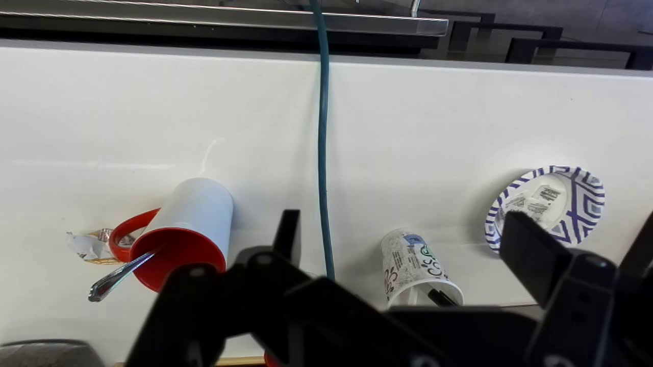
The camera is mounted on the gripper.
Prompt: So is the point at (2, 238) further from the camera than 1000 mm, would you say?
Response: no

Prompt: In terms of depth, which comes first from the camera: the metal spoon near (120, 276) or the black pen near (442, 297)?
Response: Comparing the metal spoon near (120, 276) with the black pen near (442, 297), the nearer to the camera is the metal spoon.

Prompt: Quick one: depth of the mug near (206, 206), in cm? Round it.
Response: Along the camera's viewing axis, the mug near (206, 206) is 40 cm out.

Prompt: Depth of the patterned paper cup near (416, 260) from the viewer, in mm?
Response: The z-distance from the camera to the patterned paper cup near (416, 260) is 444 mm.

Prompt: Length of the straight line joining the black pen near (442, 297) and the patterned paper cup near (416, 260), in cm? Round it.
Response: The black pen near (442, 297) and the patterned paper cup near (416, 260) sit about 5 cm from each other.

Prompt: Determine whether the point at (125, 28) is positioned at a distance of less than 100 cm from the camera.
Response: yes

